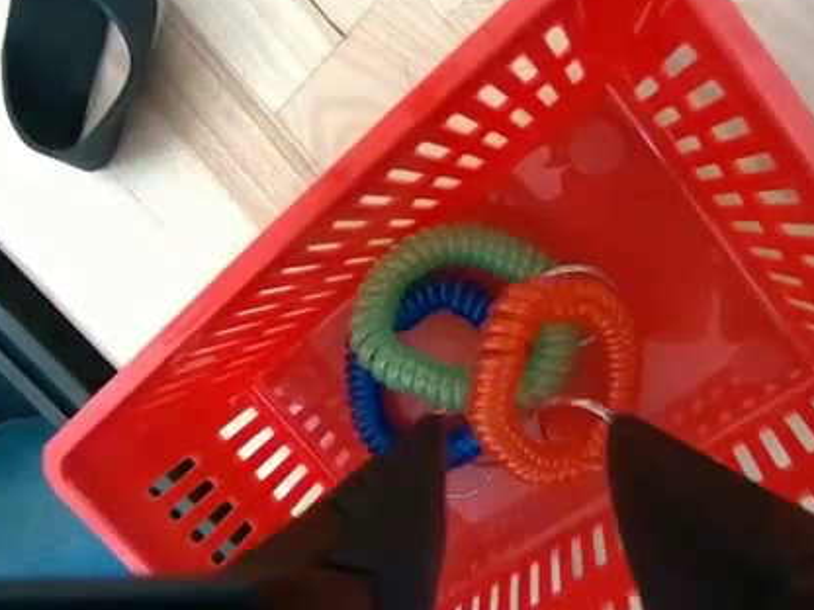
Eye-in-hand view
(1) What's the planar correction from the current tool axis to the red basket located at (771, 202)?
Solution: right by 0.041 m, up by 0.038 m
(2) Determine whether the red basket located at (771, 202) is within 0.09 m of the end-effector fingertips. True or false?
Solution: true
